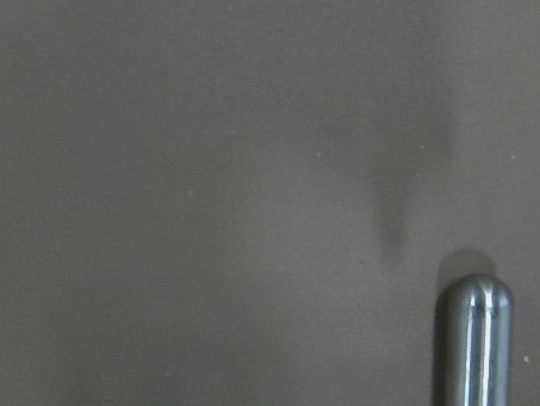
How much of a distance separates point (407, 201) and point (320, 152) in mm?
39

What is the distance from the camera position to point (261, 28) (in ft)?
0.656

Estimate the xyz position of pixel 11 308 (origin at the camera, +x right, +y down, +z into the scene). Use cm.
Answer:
(-10.3, 4.2, 22.5)

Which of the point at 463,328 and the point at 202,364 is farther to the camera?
the point at 202,364

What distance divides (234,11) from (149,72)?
0.038 metres

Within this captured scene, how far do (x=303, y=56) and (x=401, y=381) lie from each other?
0.137m

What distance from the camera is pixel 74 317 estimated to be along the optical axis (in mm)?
225

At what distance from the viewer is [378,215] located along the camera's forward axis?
0.703 ft

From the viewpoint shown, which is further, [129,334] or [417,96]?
[129,334]

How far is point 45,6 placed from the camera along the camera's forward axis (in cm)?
20.0

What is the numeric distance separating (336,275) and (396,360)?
0.146 feet

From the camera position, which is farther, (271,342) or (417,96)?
(271,342)

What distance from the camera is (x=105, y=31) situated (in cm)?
20.1

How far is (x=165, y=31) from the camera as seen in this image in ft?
0.659

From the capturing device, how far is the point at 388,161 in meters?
0.210

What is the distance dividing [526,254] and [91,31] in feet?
0.614

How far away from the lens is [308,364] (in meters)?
0.228

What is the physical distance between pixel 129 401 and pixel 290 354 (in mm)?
70

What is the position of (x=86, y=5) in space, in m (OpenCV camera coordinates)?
(-0.066, -0.071, 0.199)

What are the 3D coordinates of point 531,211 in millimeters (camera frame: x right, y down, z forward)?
(103, 4, 213)

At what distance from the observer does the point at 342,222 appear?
0.215 meters
